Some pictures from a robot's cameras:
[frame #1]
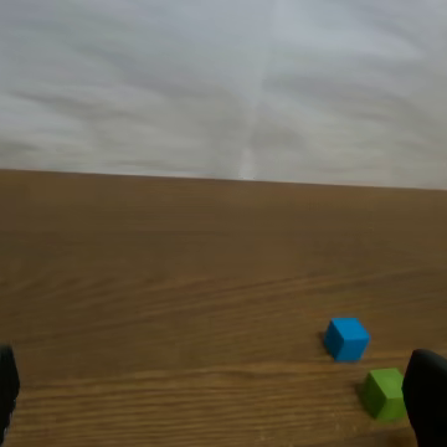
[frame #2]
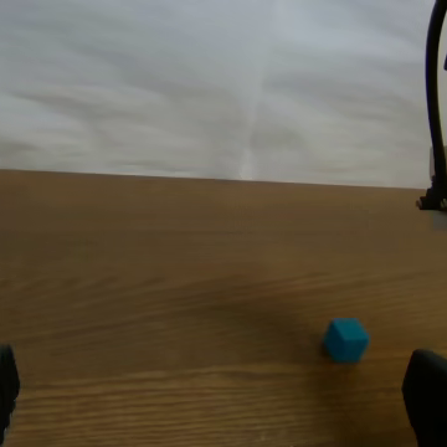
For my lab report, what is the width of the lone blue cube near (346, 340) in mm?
Roughly 39 millimetres.
